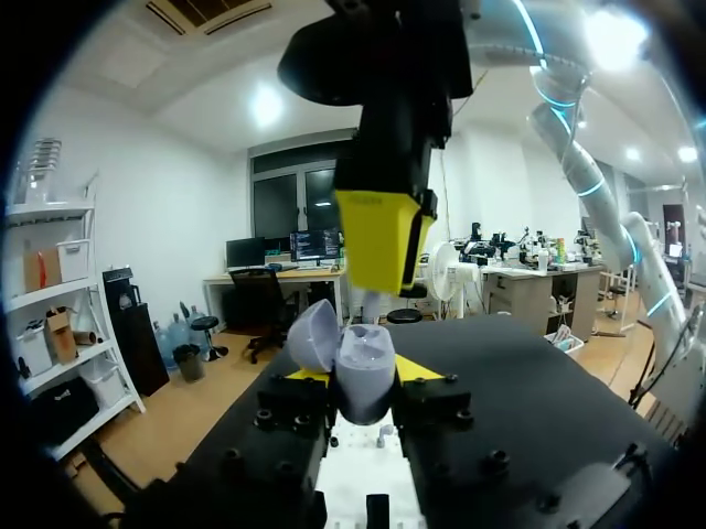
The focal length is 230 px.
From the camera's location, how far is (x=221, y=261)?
2592 millimetres

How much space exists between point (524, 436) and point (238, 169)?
371.5 centimetres

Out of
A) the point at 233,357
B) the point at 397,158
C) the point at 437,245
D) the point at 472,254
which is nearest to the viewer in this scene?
the point at 397,158

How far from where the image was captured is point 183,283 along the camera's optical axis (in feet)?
6.309

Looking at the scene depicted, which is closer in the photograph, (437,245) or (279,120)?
(437,245)

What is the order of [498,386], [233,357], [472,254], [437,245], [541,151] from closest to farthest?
[498,386], [437,245], [472,254], [233,357], [541,151]

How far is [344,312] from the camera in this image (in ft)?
8.550

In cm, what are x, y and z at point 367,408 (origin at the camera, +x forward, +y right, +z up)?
(8.4, 0.2, -5.8)

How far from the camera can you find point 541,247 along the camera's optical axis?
1.989m

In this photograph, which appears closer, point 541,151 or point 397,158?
point 397,158

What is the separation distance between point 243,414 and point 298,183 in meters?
3.105

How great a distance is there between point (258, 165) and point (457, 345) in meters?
3.493

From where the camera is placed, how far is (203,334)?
1.859 metres

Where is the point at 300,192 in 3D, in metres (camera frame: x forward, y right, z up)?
(2.972, -0.859, 1.055)

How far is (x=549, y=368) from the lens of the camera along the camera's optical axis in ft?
1.052

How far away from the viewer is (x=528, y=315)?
4.176ft

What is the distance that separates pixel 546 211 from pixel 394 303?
89.48 inches

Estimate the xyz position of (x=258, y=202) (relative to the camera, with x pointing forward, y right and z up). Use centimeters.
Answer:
(304.3, -152.6, 98.1)

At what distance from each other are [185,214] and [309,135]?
1880mm

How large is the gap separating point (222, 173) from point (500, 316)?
3346mm

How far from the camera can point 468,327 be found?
602 mm

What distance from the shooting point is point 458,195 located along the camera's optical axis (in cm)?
260.6
